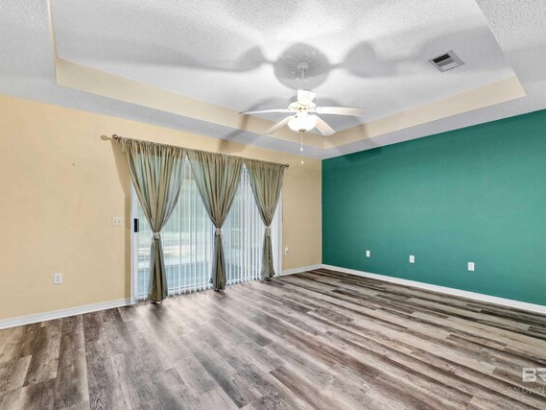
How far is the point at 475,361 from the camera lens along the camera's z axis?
218 cm

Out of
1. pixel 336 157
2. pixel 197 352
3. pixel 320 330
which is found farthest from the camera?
pixel 336 157

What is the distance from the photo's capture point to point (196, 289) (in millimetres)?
4216

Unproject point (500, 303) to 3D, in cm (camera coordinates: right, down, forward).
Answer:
(319, 139, 355)

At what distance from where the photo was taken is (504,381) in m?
1.91

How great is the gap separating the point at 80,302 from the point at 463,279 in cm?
539

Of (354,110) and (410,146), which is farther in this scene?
(410,146)

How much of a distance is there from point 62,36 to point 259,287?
13.0ft

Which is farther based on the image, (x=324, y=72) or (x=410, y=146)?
(x=410, y=146)

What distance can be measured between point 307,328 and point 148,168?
9.78 feet

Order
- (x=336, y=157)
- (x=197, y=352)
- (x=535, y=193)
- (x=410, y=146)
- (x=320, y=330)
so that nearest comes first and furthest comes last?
(x=197, y=352) → (x=320, y=330) → (x=535, y=193) → (x=410, y=146) → (x=336, y=157)

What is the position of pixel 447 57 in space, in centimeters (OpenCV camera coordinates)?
(177, -149, 257)

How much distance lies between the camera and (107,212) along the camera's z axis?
3.53 meters

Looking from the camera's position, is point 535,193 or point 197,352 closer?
point 197,352

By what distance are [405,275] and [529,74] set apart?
330 cm

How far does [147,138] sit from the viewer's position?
3.82 m

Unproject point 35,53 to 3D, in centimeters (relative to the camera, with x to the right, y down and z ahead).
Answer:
(-200, -128, 224)

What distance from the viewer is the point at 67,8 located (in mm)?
2018

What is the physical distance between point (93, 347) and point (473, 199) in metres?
5.13

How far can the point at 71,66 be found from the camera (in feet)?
9.09

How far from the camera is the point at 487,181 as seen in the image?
3.71 metres

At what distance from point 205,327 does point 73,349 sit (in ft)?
3.93

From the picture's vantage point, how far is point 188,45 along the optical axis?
8.03 ft
